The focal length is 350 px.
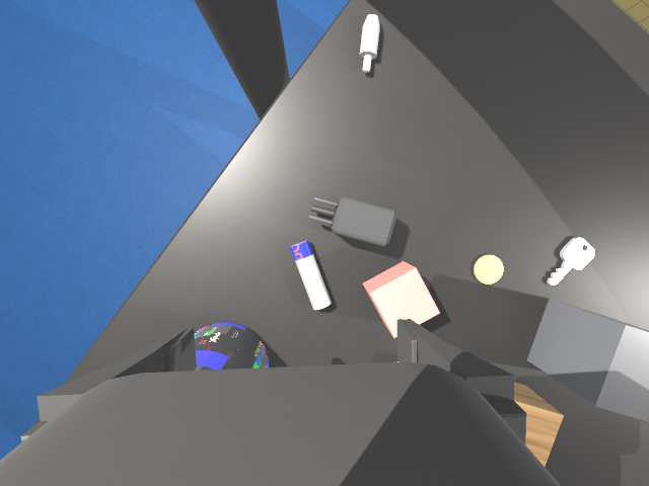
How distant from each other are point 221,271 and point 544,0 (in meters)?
0.310

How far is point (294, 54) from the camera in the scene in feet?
3.803

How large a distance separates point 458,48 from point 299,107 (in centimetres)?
12.5

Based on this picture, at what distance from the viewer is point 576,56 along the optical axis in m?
0.263

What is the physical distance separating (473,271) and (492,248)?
2.3 cm

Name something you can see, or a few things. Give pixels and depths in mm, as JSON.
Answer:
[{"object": "coin", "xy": [488, 269], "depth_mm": 271}, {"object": "key", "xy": [572, 258], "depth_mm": 270}, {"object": "plug", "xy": [359, 220], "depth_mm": 234}, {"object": "block", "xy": [594, 357], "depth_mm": 222}, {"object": "cube", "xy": [401, 296], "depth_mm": 236}, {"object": "battery", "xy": [310, 274], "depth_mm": 254}]

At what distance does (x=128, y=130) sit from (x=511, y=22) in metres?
1.209

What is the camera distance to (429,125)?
0.863ft

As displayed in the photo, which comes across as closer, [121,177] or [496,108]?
[496,108]

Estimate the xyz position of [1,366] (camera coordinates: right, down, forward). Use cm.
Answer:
(-109.8, 41.9, 120.5)

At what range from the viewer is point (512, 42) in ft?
0.854

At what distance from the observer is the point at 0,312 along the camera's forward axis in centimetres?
119.1

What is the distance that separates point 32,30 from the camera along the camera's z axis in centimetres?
112.8

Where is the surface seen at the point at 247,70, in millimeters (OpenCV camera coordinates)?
(-109, -247, 507)

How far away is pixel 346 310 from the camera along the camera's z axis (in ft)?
0.891

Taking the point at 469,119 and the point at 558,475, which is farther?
the point at 558,475

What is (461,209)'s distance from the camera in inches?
10.57

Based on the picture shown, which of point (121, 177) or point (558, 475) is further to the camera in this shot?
point (121, 177)
